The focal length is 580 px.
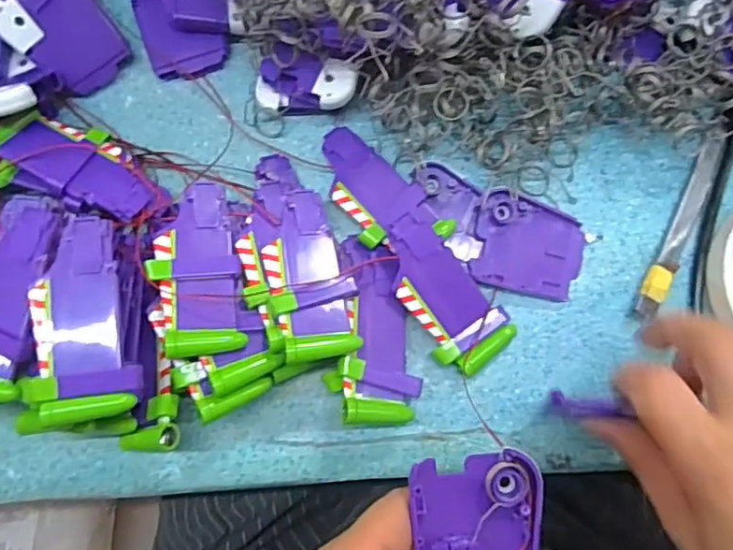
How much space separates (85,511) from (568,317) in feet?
2.637

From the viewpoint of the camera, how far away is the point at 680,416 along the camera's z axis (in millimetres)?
236

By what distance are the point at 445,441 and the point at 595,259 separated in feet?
0.424

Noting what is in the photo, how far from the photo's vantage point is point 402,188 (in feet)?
1.062

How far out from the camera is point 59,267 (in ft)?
0.876

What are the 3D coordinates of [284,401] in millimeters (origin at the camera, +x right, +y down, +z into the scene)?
(-45, 67, 322)

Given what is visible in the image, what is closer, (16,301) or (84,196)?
(16,301)

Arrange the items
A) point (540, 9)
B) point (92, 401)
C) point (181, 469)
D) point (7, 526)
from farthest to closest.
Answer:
1. point (7, 526)
2. point (181, 469)
3. point (540, 9)
4. point (92, 401)

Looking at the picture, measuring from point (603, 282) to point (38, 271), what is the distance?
11.43 inches

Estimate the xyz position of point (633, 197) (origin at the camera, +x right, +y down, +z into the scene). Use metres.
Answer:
(0.152, -0.045, 0.333)

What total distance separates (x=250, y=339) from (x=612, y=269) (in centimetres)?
20.0

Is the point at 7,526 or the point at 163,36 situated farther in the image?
the point at 7,526

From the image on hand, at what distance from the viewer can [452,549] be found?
0.244m

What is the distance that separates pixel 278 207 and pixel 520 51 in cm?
15.1

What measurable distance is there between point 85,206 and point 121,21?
125 mm

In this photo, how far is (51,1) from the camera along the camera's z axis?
30.8cm

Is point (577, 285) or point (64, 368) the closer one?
point (64, 368)

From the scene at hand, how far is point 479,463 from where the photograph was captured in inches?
9.88

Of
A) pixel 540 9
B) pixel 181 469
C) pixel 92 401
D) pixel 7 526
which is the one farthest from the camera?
pixel 7 526

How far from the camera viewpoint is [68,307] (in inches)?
10.36

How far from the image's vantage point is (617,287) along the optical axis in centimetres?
32.5

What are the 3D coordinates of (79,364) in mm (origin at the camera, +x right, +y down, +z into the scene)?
(-127, 39, 260)

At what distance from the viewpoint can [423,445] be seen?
319 mm
